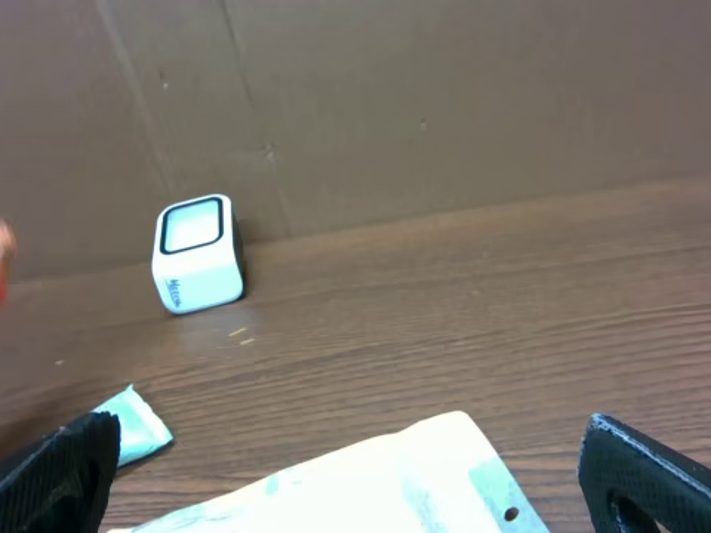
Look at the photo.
what depth is the point at x=31, y=461 at
Give it in centimeters. No need to be exact. Answer: ~7 cm
I want to know how far the point at x=425, y=139 is from the camera. Give it in centimeters. No need to be exact. Answer: ~58 cm
Need depth of the point at x=22, y=444 from the camera. Give it in centimeters. No need to be exact. Answer: ~38 cm
